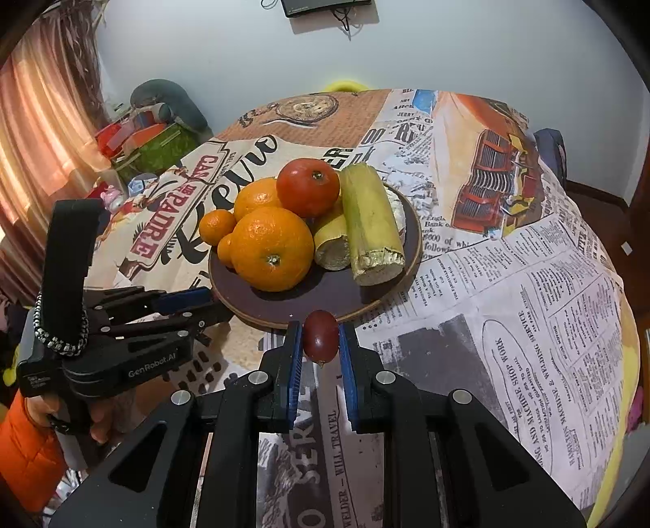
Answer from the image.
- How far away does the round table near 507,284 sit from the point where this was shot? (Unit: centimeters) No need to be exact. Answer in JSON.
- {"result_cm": 16}
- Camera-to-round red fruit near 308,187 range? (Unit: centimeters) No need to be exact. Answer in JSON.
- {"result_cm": 17}
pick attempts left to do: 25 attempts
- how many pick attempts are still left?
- there are 25 attempts left.
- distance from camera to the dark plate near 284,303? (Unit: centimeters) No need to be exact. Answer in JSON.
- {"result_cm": 19}
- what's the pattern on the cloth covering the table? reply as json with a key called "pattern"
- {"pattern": "newspaper print"}
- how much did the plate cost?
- can't tell from a photo
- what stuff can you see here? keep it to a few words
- oranges, tomato, corn, grape, plate, gripper, curtain
